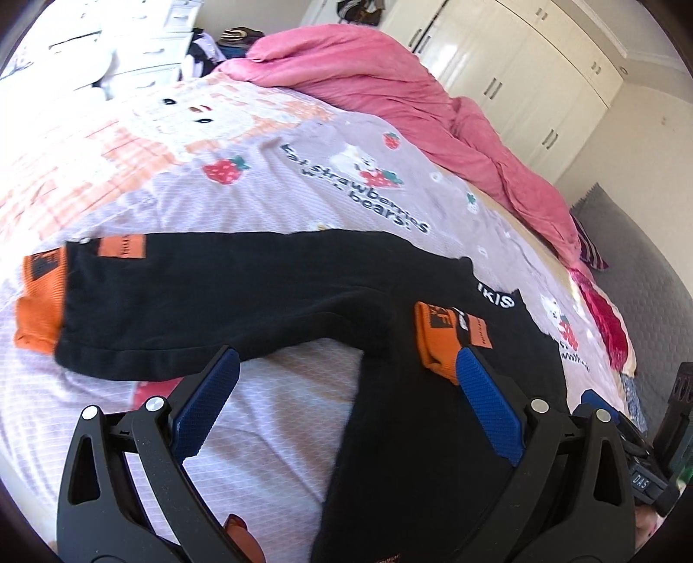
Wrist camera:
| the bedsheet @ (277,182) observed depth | 12.0 in |
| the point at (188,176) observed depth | 9.5 in |
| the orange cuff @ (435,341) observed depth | 9.9 in |
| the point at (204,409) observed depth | 2.8 in |
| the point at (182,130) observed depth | 12.3 in |
